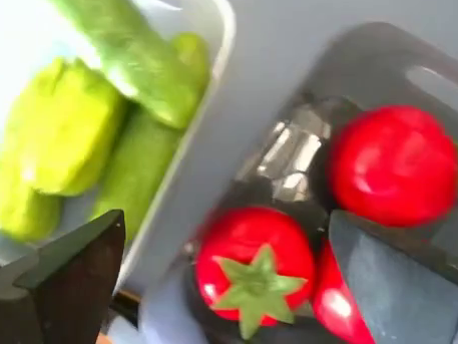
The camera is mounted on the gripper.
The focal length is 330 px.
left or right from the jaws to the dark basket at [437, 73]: Right.
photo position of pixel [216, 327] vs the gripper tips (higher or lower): Lower.
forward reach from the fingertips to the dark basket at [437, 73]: 137 millimetres.
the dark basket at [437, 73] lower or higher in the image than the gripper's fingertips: Higher.
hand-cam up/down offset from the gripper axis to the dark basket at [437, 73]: Up by 40 millimetres.
